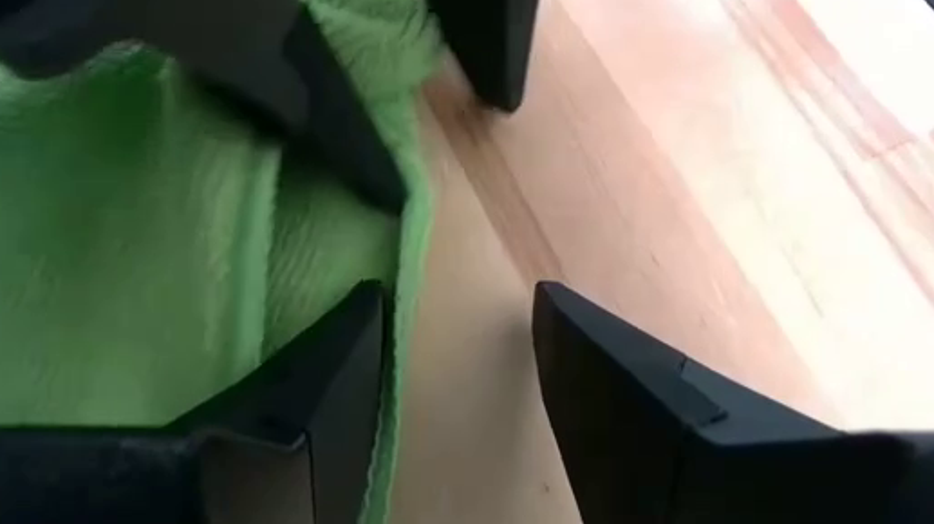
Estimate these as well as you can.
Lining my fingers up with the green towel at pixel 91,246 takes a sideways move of 2.7 in left.
